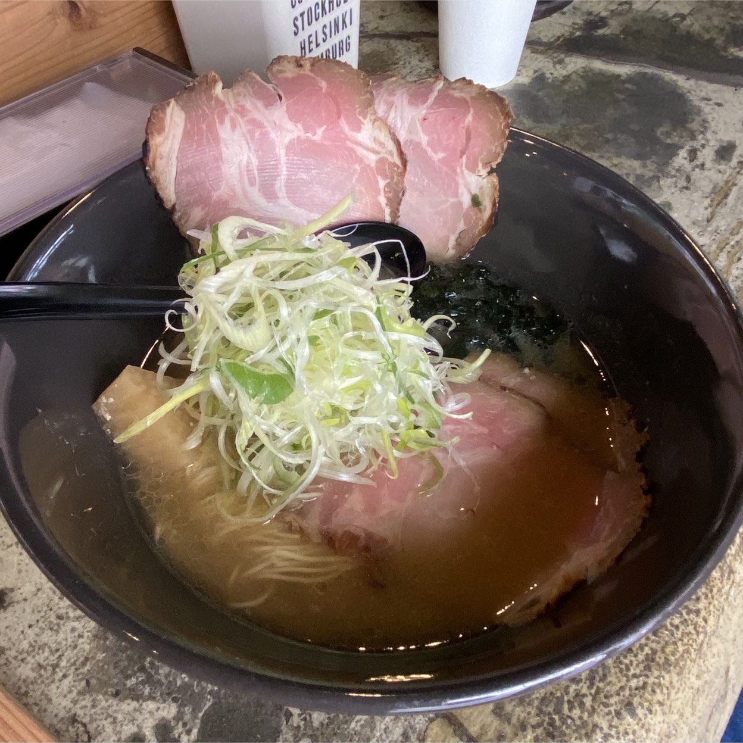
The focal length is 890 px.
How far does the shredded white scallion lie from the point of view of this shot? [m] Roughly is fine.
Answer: The depth is 0.23 m.
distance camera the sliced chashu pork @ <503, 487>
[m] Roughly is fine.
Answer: That's 0.25 m.
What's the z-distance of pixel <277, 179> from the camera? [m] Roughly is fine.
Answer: Depth: 0.28 m.
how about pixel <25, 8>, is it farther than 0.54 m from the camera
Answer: no
